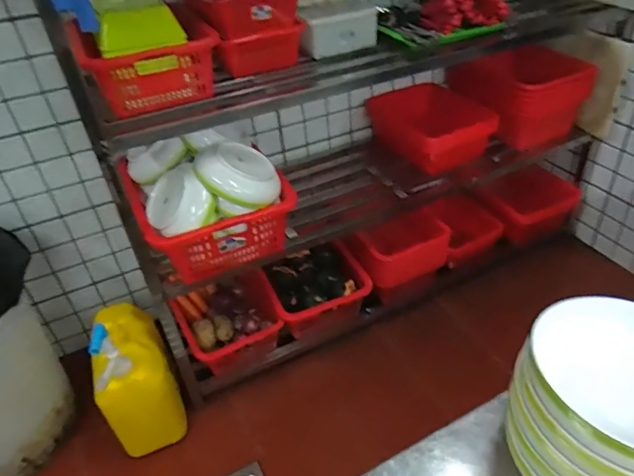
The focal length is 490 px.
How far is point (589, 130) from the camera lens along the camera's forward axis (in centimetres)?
190.4

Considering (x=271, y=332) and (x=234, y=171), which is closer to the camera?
(x=234, y=171)

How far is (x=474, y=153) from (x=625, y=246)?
86.8 cm

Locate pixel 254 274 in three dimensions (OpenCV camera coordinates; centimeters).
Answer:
(-20.9, 12.1, 167.2)

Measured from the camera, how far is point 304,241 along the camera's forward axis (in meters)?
1.587

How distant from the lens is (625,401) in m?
0.583

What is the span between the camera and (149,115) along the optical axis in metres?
1.199

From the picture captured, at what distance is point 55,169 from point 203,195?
1.902 ft

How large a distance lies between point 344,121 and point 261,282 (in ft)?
2.481

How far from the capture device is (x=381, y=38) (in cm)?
146.7

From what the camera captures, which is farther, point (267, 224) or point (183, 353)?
point (183, 353)

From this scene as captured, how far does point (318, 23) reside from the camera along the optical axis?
1.373 metres

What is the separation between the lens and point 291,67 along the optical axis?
4.658ft

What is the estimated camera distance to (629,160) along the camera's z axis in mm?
1920

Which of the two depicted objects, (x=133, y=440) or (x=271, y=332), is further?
(x=271, y=332)

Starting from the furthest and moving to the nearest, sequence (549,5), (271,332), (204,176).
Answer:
(549,5) → (271,332) → (204,176)

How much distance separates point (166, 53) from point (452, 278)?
1416mm

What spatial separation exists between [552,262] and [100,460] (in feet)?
6.335

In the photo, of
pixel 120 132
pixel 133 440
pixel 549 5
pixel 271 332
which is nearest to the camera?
pixel 120 132

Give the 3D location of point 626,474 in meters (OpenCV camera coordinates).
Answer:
(0.347, 0.264, 0.539)

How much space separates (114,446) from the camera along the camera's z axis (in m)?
1.541

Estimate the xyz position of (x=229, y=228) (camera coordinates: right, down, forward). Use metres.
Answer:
(-0.232, -0.025, 1.327)

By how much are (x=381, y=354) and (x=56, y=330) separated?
3.907 feet
